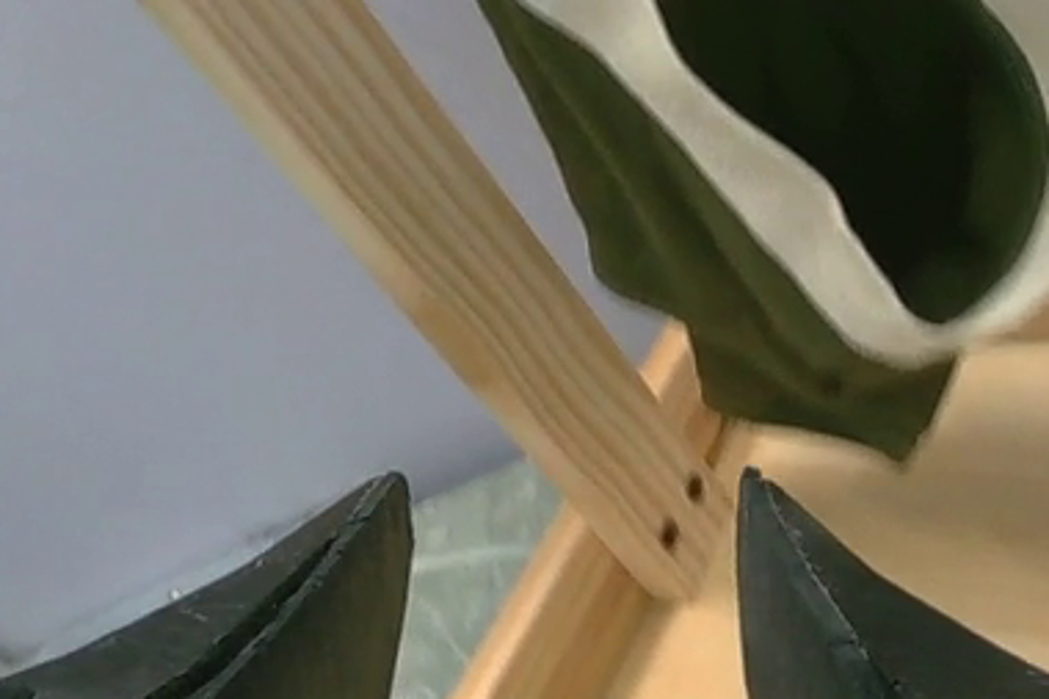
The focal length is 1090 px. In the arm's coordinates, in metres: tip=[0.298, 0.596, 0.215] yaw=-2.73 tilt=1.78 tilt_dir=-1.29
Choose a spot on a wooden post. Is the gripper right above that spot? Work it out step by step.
Wooden post: at (340, 128)
Where the gripper would land: below the picture
Error right in the picture ~ -0.066 m
Error up in the picture ~ 0.163 m
Picture right, in the arm's axes = (cos(yaw), sin(yaw)) = (cos(-2.73), sin(-2.73)) = (-0.916, -0.400)
Picture up, in the arm's axes = (-sin(yaw), cos(yaw)) = (0.400, -0.916)
Move = error right * picture right + error up * picture up = -0.066 * (-0.916, -0.400) + 0.163 * (0.400, -0.916) = (0.126, -0.123) m
Target = tip + move = (0.298, 0.596) + (0.126, -0.123) = (0.424, 0.473) m
Distance to move = sqrt(0.126**2 + (-0.123)**2) = 0.176 m
Lined up (within 0.02 m)? 0.176 >= 0.02, so no
